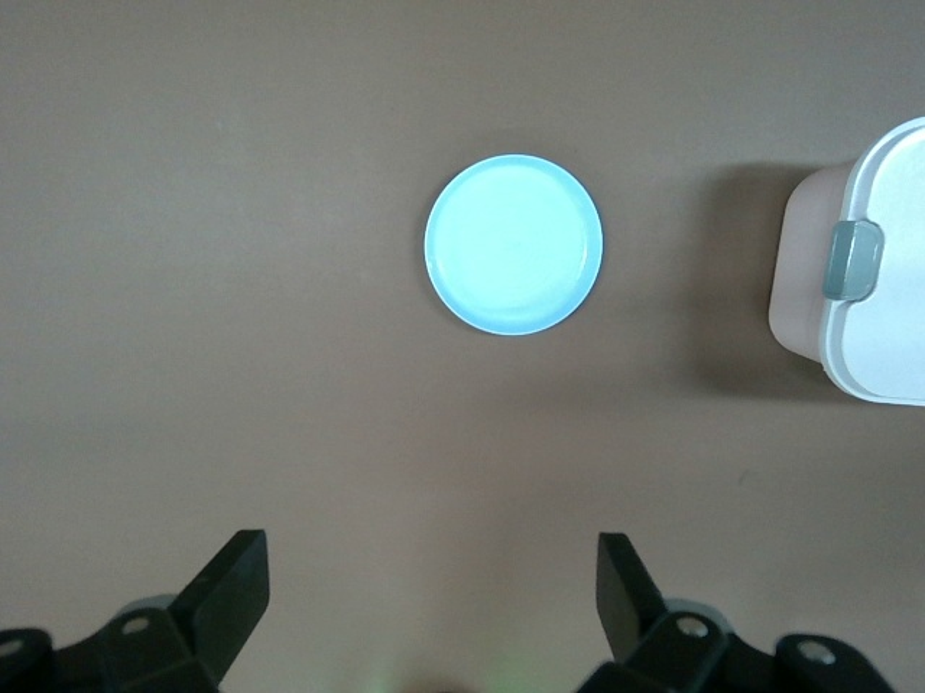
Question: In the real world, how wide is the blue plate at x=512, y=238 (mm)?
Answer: Approximately 184 mm

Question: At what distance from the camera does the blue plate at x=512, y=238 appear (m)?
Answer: Approximately 0.595 m

